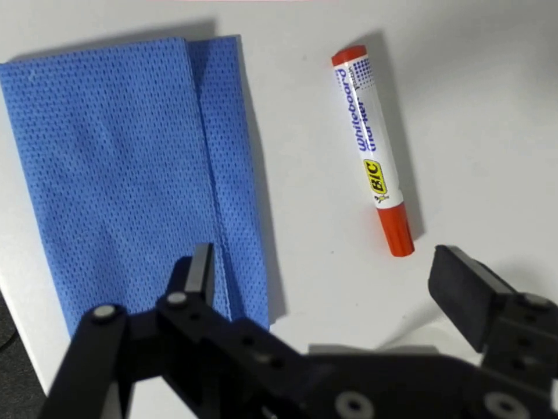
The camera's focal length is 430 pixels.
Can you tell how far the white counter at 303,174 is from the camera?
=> about 274 mm
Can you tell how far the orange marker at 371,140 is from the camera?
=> about 254 mm
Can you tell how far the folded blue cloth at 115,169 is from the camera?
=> about 255 mm
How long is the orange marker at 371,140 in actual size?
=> about 136 mm
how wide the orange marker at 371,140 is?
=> about 19 mm
